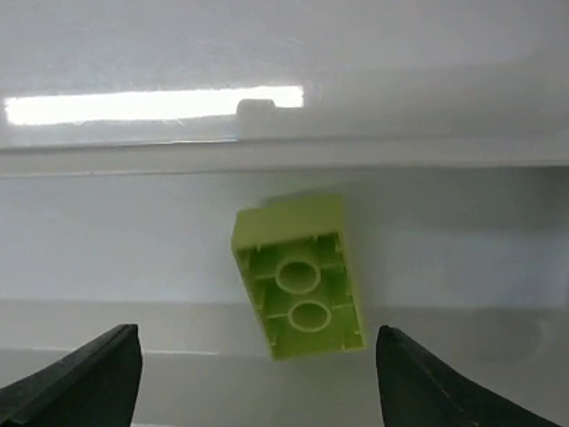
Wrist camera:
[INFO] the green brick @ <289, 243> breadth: 1.2 inches
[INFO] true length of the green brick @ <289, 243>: 1.9 inches
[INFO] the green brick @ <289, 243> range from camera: 6.5 inches
